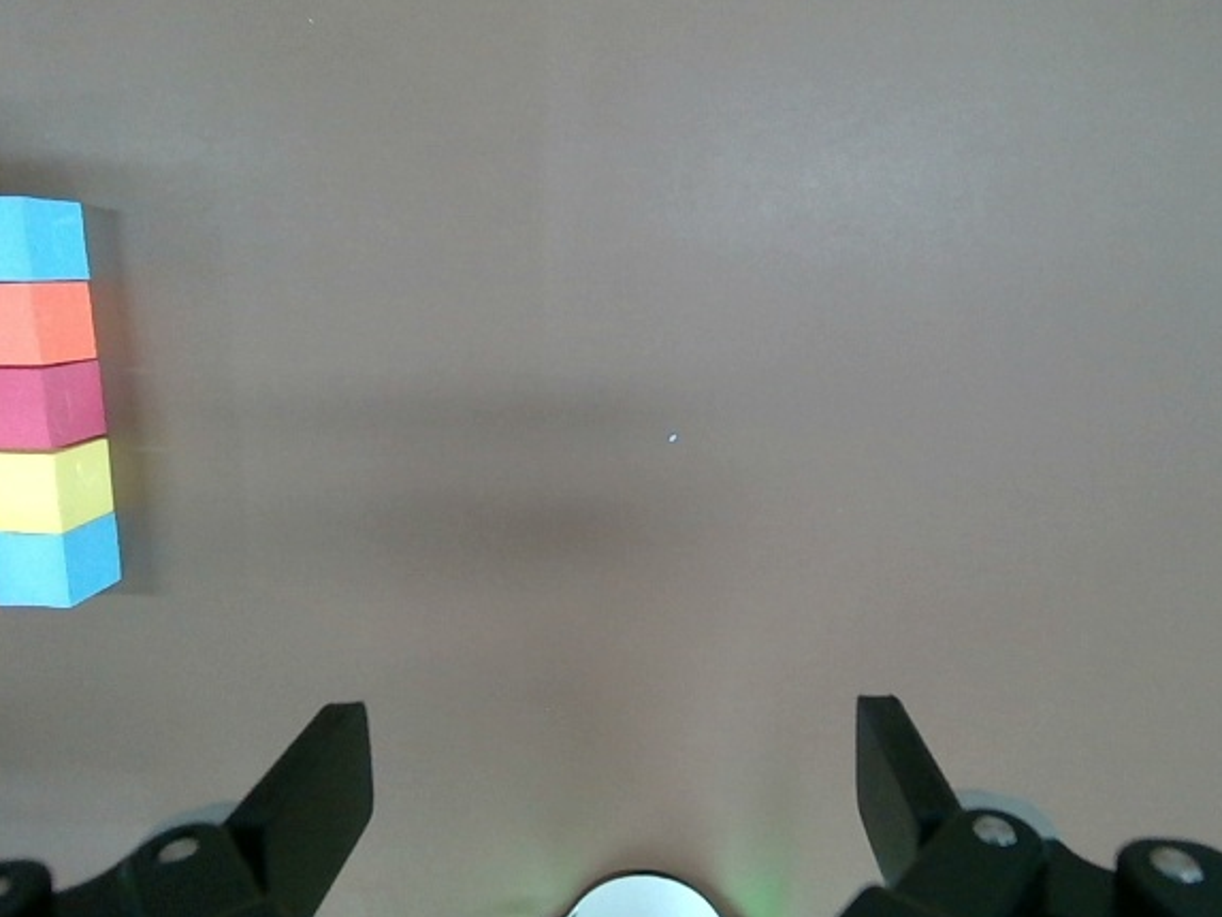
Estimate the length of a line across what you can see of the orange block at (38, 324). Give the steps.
Physical size ~ 5.9 cm
Edges: (38, 284), (38, 365)
Size in the image = 365 - 284 = 81 px
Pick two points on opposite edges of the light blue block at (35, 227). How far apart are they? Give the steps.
Physical size ~ 5.8 cm
Edges: (35, 199), (35, 280)
Size in the image = 280 - 199 = 81 px
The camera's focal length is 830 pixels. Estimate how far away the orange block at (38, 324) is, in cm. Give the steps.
Depth = focal length * physical size / size in the image = 830 * 5.9 / 81 = 60.5 cm
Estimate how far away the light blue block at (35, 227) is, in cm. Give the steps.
Depth = focal length * physical size / size in the image = 830 * 5.8 / 81 = 59.4 cm
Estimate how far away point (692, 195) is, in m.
0.622
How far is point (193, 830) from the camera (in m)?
0.105
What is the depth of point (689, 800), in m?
0.714
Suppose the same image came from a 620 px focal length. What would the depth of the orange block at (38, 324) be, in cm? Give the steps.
Depth = focal length * physical size / size in the image = 620 * 5.9 / 81 = 45.2 cm
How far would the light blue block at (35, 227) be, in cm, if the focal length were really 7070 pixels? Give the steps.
Depth = focal length * physical size / size in the image = 7070 * 5.8 / 81 = 506.2 cm
